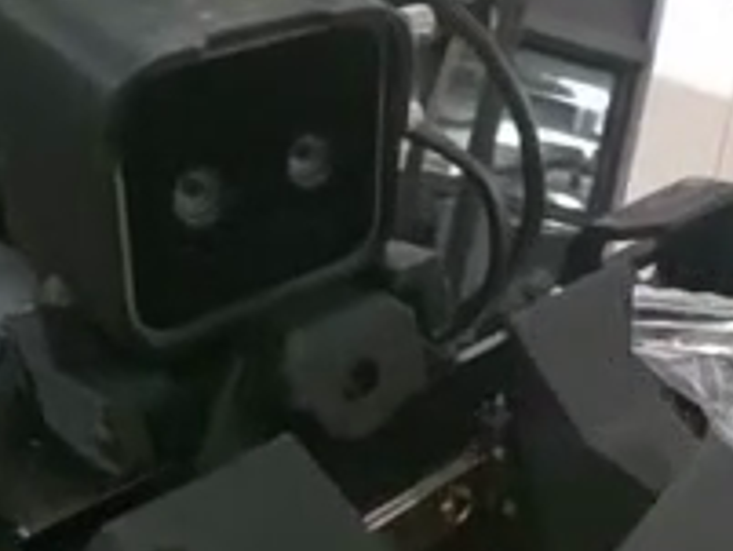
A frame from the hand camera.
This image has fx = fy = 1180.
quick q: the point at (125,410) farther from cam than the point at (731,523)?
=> Yes.
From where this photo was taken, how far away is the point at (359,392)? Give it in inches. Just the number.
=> 7.5
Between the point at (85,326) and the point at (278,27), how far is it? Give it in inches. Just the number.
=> 2.2
